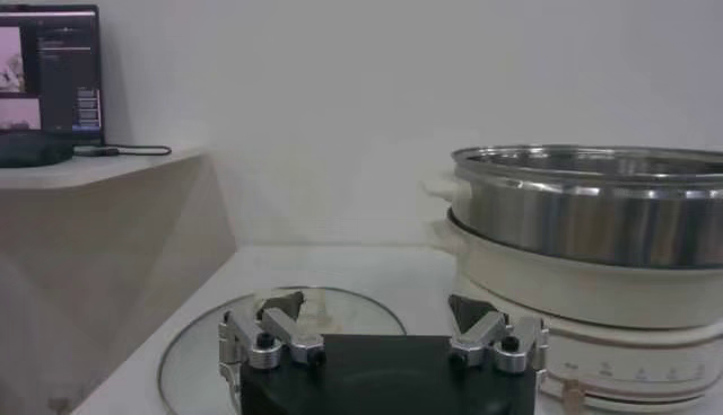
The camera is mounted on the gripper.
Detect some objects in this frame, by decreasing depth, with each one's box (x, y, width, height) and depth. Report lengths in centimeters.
laptop: [0, 5, 104, 139]; 70.4 cm
black cable: [73, 144, 99, 13]; 58.5 cm
glass lid: [158, 288, 248, 127]; 39.3 cm
white electric cooker: [425, 145, 298, 269]; 29.6 cm
stainless steel steamer pot: [451, 145, 272, 125]; 28.7 cm

